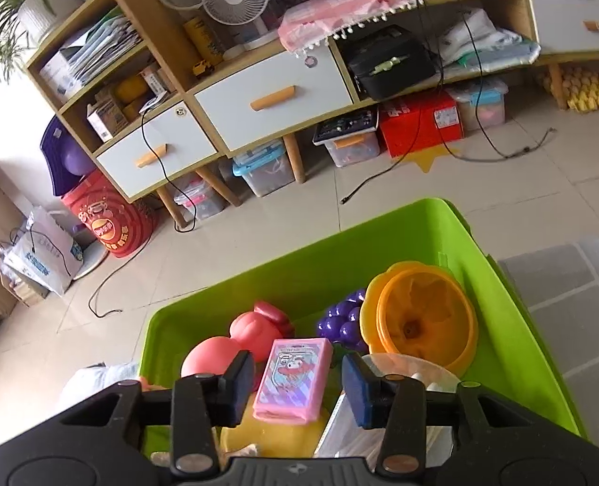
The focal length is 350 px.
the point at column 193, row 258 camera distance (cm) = 101.8
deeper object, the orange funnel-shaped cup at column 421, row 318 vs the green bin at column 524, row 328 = orange funnel-shaped cup
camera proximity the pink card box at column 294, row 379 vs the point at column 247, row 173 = pink card box at column 294, row 379
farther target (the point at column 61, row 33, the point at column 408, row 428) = point at column 61, row 33
